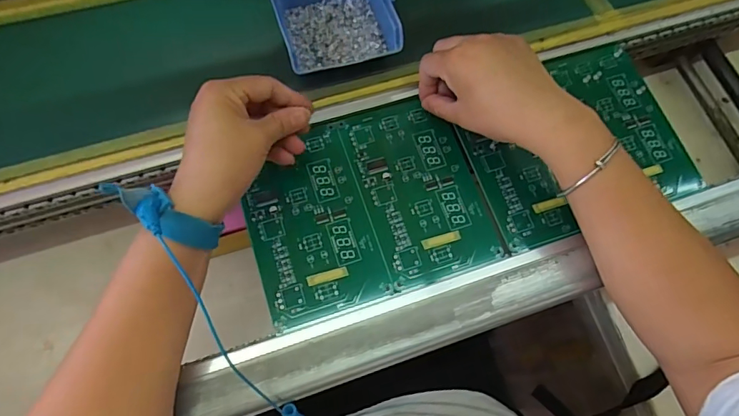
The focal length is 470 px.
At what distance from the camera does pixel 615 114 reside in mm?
469

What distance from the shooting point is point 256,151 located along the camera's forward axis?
0.343 meters

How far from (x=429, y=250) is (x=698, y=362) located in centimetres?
21.1

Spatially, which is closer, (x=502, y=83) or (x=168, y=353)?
(x=168, y=353)

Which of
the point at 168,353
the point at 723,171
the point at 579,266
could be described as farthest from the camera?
the point at 723,171

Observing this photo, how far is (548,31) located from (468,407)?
40.6 cm

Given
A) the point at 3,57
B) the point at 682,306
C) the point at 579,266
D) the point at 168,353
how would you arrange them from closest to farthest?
1. the point at 168,353
2. the point at 682,306
3. the point at 579,266
4. the point at 3,57

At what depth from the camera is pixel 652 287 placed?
35.0 centimetres

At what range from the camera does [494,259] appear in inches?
15.97

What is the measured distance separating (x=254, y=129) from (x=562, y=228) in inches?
11.01

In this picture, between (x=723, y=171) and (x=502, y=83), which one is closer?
(x=502, y=83)

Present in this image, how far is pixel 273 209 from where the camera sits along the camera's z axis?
1.342 feet

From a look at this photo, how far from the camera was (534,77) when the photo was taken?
0.364 m

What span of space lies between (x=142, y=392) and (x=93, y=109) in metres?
0.381

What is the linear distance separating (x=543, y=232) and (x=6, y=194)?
468 millimetres

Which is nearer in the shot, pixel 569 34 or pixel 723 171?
pixel 569 34

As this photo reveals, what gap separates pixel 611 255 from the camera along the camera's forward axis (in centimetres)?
36.7

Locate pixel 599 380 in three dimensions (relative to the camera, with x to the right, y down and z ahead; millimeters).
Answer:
(332, 248, 673)

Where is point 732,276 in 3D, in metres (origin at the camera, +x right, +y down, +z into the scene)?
(0.274, 0.051, 0.353)

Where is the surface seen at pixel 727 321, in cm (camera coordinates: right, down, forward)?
(26.0, 8.2, 33.9)

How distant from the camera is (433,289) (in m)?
0.385

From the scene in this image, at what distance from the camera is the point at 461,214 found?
418 mm

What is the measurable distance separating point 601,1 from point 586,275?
12.12 inches
